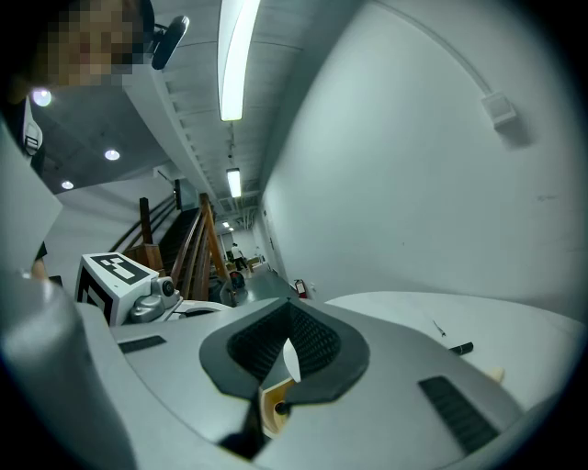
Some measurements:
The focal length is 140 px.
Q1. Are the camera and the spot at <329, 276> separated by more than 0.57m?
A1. Yes.

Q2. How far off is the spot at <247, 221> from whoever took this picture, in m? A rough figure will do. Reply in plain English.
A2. That's 4.2m.

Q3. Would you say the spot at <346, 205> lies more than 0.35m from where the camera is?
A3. Yes.

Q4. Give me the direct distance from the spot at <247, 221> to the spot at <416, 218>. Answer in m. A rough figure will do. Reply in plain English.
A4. ~4.2m

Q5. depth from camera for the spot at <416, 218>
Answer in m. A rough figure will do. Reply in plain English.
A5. 0.5m.

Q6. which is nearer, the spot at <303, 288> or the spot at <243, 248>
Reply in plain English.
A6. Going with the spot at <303, 288>.

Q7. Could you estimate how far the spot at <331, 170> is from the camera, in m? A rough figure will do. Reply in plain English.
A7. Looks like 0.9m.

